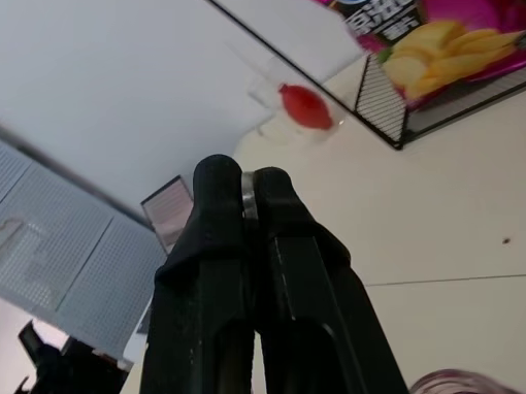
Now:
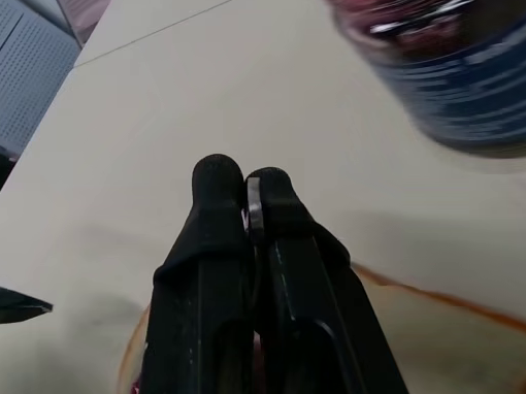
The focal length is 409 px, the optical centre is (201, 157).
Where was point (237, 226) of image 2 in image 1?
on the gripper
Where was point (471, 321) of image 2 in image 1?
out of view
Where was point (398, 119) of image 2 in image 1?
out of view
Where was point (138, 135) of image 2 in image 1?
out of view
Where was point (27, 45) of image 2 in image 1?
[116, 245]
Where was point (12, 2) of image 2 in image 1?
[105, 208]
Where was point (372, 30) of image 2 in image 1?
out of view
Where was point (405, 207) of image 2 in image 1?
out of view
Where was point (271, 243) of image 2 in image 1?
on the gripper
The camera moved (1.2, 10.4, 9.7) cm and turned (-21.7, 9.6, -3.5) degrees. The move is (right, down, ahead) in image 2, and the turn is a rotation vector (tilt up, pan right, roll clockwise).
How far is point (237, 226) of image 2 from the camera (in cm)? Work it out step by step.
Same point in image 1: it moves with the camera, so can't triangulate
Depth by eye: about 7.1 cm
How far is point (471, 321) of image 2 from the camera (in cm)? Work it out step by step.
Same point in image 1: out of view, so can't triangulate
Depth by eye: about 10.6 cm
